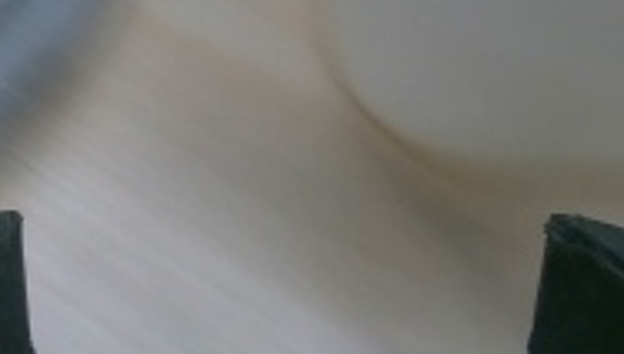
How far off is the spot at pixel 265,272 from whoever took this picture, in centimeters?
12.7cm

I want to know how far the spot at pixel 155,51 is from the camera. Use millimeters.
149mm

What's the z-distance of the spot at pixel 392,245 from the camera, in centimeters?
13.4cm

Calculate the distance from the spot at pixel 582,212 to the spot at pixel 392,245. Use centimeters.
4.0cm

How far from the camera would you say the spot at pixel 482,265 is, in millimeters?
135mm

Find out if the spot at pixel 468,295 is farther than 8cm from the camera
Yes

